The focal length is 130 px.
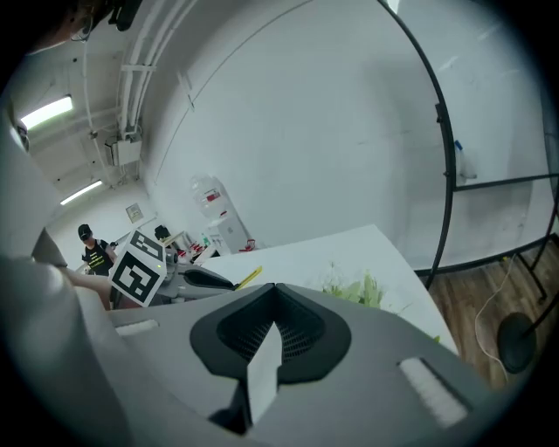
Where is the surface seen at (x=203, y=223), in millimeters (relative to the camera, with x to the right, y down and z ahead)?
(-1168, 33, 1911)

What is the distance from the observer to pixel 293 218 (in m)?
1.068

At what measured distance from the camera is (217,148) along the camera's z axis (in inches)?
43.26

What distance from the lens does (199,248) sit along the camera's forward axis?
1812mm

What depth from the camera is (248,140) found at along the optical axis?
0.912m

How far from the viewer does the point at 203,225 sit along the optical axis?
1.949m

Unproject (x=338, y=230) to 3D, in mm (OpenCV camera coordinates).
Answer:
(433, 72, 908)

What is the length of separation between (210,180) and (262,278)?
1.201 metres

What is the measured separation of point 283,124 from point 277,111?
10.0cm

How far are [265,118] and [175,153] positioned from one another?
1.565m

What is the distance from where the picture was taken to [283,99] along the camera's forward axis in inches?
25.86

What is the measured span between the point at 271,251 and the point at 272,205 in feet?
1.957

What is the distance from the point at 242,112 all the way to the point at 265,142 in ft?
1.055

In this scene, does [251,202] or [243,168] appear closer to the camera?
[243,168]

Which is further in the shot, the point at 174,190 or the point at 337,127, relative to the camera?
the point at 174,190

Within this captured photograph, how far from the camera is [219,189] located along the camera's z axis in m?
1.300

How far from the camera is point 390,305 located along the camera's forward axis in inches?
7.48

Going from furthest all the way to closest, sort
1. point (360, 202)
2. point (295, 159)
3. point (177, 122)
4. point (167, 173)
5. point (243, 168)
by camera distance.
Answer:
point (167, 173) > point (177, 122) > point (243, 168) > point (295, 159) > point (360, 202)

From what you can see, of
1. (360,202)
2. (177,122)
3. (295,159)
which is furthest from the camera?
(177,122)

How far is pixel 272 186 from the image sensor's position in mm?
1017

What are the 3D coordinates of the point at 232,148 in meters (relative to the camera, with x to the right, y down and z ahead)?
(-0.393, -0.619, 1.020)

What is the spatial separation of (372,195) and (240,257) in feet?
2.706

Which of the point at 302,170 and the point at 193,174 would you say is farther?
the point at 193,174
